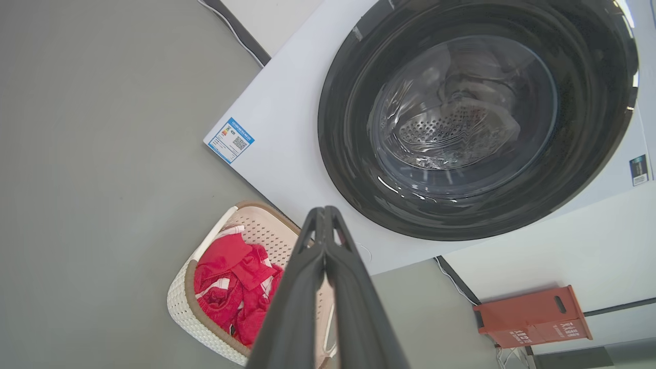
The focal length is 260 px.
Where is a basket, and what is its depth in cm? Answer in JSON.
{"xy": [205, 318], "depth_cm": 34.9}
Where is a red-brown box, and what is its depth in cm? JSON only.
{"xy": [533, 318], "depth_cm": 150.9}
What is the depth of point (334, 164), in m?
0.531
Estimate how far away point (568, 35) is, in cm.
32.9
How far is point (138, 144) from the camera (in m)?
0.532
